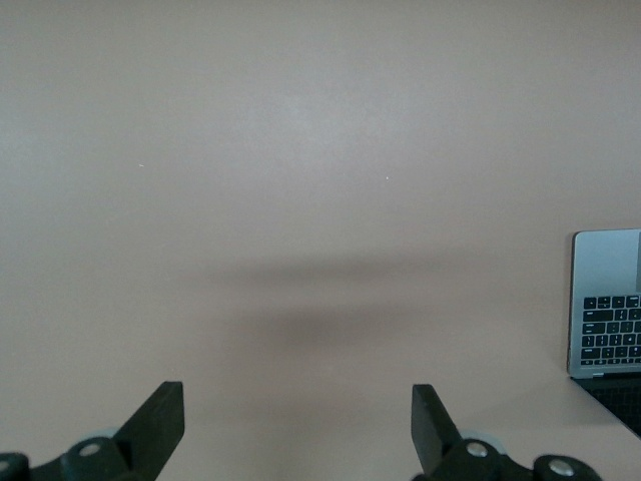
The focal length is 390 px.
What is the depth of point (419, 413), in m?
0.138
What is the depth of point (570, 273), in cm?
53.0
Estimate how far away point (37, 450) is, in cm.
58.5
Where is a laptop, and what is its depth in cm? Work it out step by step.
Position in the image: (604, 351)
Opposite edges: (604, 230), (604, 405)
Span in the image = 405 - 230 = 175 px
Physical span: about 22.8 cm
Distance = focal length * physical span / span in the image = 390 * 22.8 / 175 = 50.8 cm
